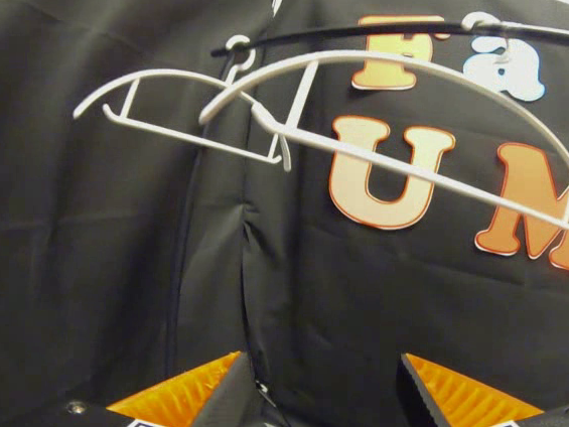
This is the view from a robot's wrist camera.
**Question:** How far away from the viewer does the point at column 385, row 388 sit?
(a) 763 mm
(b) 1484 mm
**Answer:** a

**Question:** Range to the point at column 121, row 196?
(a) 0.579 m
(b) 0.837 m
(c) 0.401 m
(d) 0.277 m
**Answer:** a

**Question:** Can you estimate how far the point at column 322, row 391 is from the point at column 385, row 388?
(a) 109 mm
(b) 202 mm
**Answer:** b

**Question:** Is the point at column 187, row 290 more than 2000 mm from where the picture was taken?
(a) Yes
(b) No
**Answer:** b

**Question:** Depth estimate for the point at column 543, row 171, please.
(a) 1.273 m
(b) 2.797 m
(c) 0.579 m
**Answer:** c

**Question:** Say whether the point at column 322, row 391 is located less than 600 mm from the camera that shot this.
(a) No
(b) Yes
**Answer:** a

